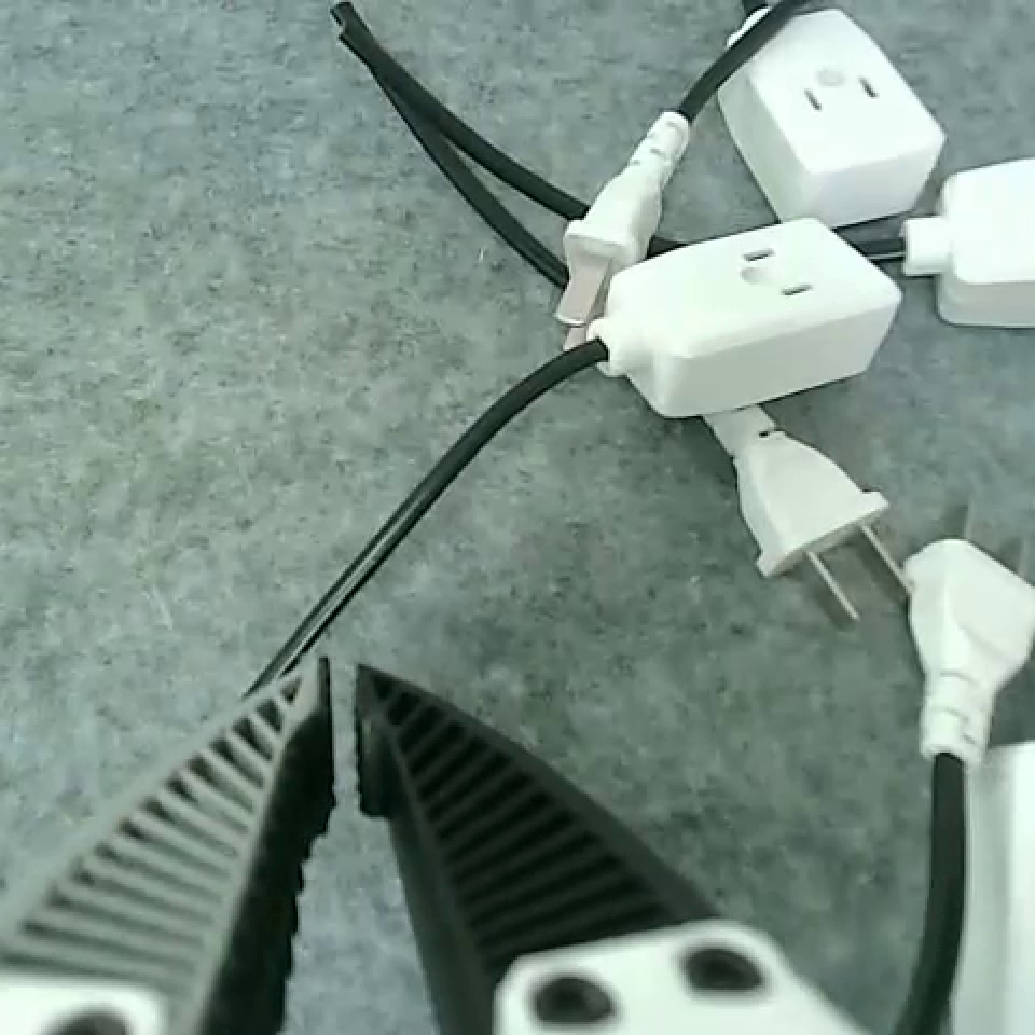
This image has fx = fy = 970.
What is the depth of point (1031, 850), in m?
0.15
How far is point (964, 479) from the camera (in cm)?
19.4
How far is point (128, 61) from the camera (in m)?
0.24
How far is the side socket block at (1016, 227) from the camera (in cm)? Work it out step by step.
Real size ≈ 3.3 cm
Edge pixels: (1016, 160), (1016, 326)
Apparent size = 326 - 160 = 166 px
Depth = focal length × real size / apparent size = 970 × 3.3 / 166 = 19.3 cm
